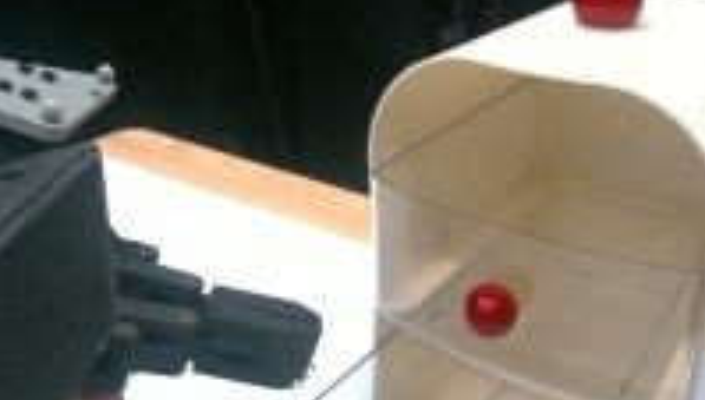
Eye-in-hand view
In this photo, does the spot at pixel (x=168, y=51) lie less than 110 in from the point the shot was taken from?
Answer:
Yes.
In this photo, does the spot at pixel (x=681, y=256) lie less than 30 in from the point the shot was taken from?
Answer:
Yes.
In this photo, does the spot at pixel (x=313, y=115) lie less than 40 in from the point the shot was taken from?
Answer:
No.
In this photo, does the spot at pixel (x=122, y=139) lie less than 20 in from the point the shot was taken from?
Answer:
No.
